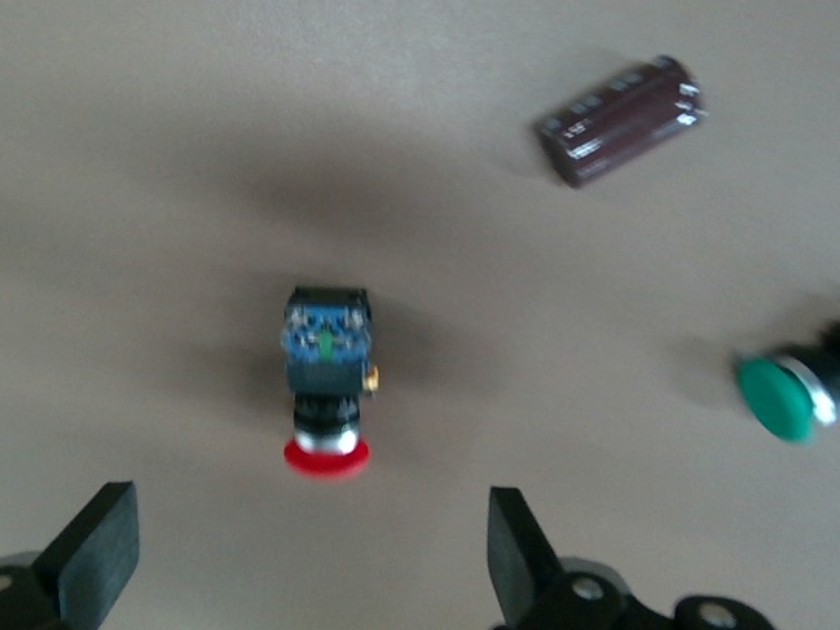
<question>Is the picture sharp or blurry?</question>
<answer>Somewhat blurry.</answer>
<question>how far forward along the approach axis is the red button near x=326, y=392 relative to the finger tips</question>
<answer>About 8.5 cm.</answer>
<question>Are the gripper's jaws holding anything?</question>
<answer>No, they are empty.</answer>
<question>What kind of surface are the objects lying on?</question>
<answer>They are lying on a plain, grayish-beige flat surface.</answer>
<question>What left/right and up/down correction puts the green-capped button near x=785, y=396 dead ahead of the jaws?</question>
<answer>Right 19.3 cm, up 0.1 cm.</answer>
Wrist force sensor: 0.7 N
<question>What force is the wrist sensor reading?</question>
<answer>0.7 N</answer>
